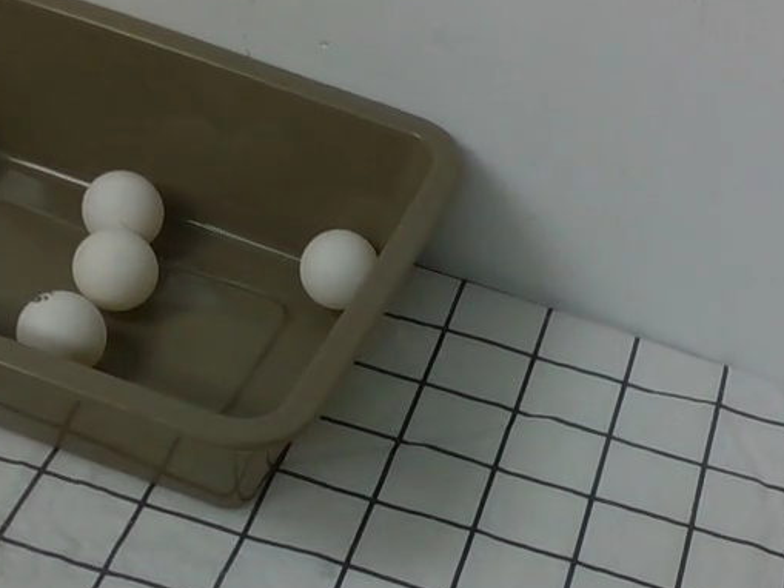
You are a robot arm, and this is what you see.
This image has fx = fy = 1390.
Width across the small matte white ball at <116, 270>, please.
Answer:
Approximately 40 millimeters.
